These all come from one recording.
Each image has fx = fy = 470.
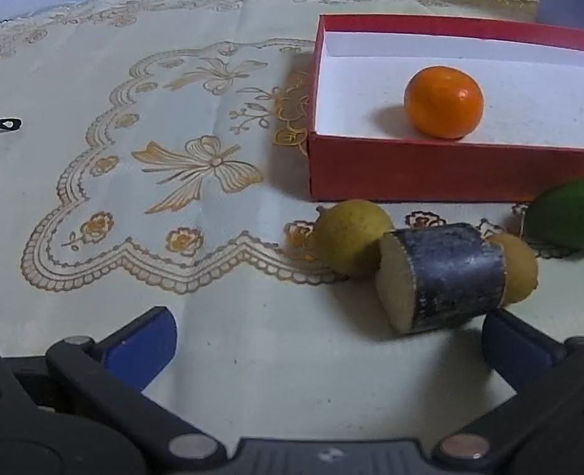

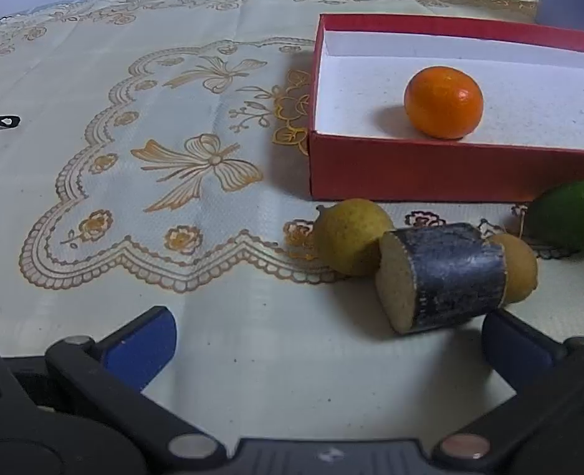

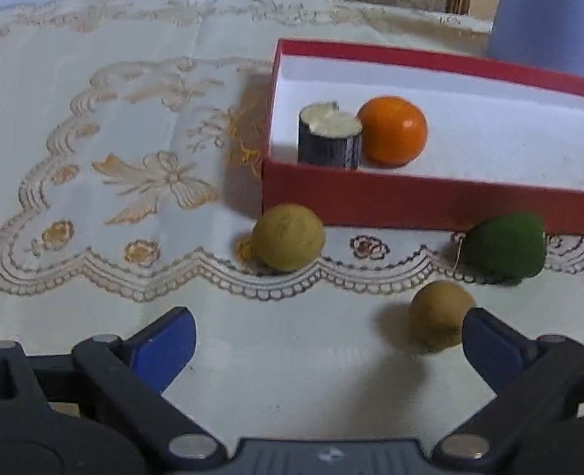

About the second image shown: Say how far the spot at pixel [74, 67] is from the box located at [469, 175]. 34.5 centimetres
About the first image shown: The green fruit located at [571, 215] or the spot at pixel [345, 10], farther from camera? the spot at pixel [345, 10]
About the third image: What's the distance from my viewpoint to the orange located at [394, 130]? 24.7 centimetres
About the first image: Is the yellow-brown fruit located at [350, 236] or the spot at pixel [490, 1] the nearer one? the yellow-brown fruit located at [350, 236]
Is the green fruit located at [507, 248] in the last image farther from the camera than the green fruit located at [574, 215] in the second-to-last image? yes
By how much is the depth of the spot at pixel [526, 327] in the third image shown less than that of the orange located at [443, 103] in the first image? 4.5 centimetres
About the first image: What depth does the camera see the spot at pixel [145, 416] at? 7.2 centimetres
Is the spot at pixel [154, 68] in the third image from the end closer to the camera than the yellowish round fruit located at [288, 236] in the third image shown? no
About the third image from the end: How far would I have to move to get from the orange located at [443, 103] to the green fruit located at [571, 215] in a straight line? 9.3 centimetres
